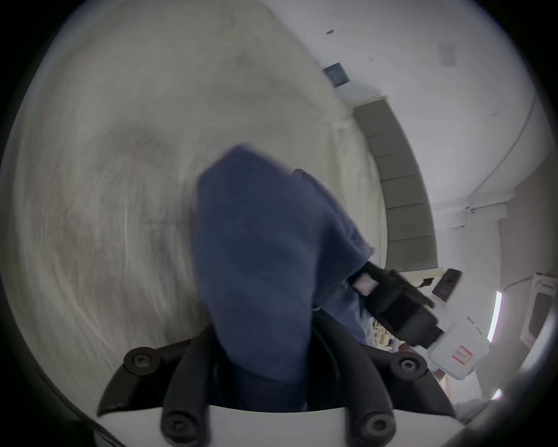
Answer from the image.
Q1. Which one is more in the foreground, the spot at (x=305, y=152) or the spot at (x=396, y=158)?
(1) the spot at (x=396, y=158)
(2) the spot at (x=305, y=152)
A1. (2)

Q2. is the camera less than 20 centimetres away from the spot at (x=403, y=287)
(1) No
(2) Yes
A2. (2)

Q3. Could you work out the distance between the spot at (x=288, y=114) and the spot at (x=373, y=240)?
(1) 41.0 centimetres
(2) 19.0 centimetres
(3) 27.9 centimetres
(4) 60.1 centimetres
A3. (1)

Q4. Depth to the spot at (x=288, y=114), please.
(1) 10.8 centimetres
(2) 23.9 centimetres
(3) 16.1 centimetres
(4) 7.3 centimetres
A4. (3)

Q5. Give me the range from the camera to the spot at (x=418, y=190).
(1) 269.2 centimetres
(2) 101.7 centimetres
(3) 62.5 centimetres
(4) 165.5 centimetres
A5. (3)

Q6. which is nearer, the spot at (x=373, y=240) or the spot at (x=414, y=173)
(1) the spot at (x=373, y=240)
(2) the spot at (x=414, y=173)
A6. (1)

